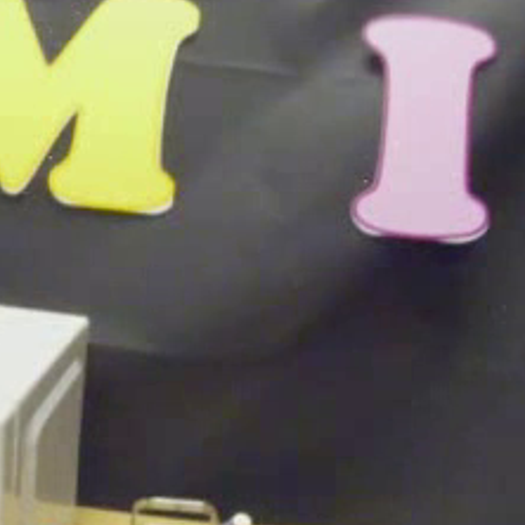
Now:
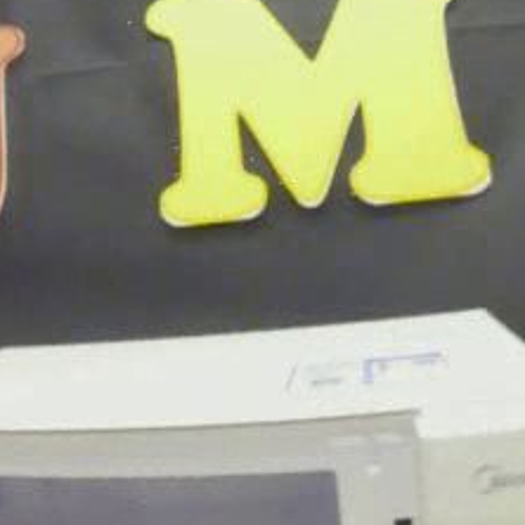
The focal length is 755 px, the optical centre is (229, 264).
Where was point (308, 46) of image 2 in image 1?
[50, 51]
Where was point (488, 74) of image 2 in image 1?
[200, 110]
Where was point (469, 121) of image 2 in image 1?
[168, 149]
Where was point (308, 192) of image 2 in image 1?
[11, 180]
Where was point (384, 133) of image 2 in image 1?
[89, 143]
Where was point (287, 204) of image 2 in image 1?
out of view
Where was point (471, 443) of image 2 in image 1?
out of view
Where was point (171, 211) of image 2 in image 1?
out of view
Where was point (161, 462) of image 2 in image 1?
out of view
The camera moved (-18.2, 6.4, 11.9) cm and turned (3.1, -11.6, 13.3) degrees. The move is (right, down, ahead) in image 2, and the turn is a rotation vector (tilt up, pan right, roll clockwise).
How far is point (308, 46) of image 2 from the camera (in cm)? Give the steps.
In image 1: (50, 51)
Lens distortion: too large to triangulate
Depth by eye ≈ 79.2 cm
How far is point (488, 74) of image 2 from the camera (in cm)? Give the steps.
In image 1: (200, 110)
Lens distortion: too large to triangulate
Depth by eye ≈ 75.2 cm
